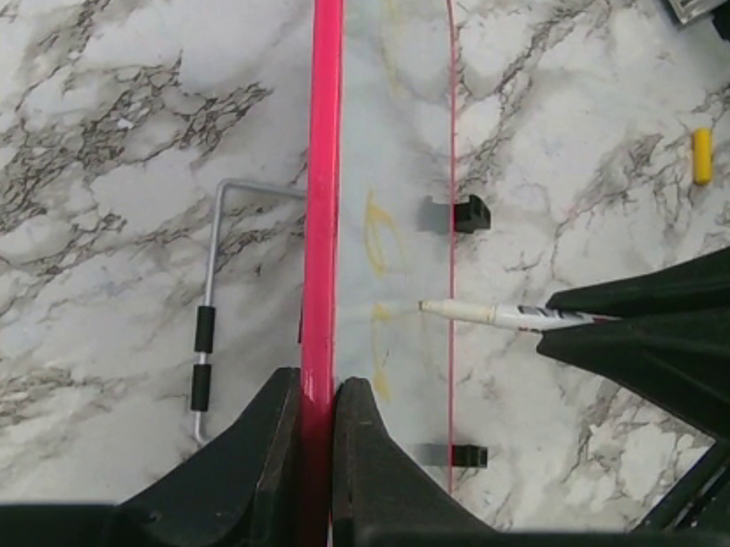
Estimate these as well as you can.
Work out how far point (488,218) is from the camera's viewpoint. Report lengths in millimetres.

Estimated at 442 millimetres.

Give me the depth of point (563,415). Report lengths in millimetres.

Maybe 463 millimetres.

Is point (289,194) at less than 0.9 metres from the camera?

yes

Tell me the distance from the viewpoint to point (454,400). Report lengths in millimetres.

Around 436 millimetres.

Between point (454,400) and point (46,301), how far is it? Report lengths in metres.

roughly 0.247 metres

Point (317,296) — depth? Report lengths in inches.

About 5.2 inches from the camera.

